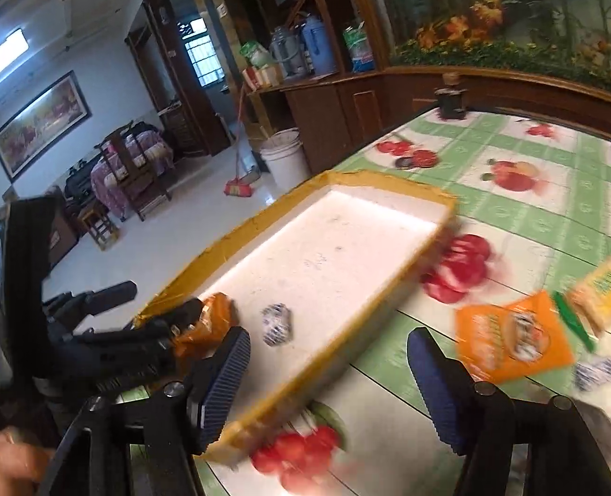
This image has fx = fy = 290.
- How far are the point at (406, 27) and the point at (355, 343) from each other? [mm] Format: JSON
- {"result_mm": 1447}
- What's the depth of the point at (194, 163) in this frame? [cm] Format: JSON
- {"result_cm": 363.7}
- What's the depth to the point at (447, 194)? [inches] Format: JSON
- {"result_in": 9.4}
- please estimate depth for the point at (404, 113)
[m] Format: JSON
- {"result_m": 1.281}
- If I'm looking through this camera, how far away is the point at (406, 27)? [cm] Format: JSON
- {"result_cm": 101.3}
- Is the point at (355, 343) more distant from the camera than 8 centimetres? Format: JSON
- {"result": true}
